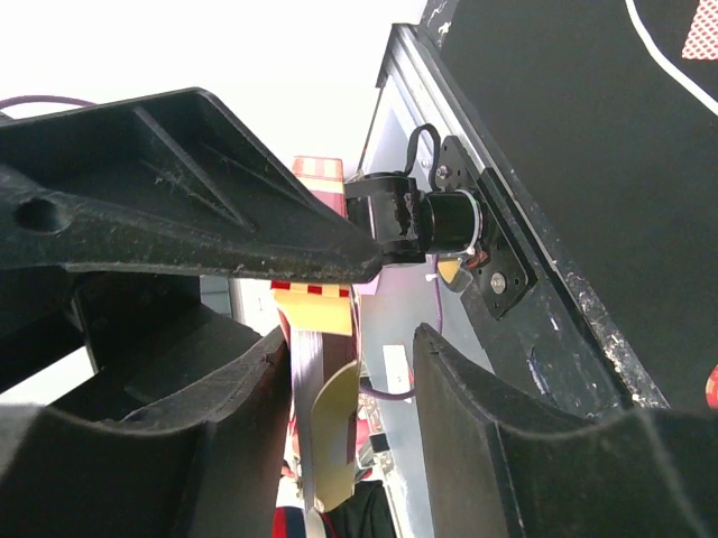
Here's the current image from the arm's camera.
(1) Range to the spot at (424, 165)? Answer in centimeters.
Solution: Approximately 54.2 cm.
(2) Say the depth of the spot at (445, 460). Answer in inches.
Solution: The depth is 3.5 in.
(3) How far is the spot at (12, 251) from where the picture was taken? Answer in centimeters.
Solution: Roughly 9.4 cm.
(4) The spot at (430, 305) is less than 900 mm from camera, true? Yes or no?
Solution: yes
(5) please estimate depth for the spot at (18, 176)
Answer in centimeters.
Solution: That's 9.4 cm.
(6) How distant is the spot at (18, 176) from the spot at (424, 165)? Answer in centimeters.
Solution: Estimated: 48.7 cm.
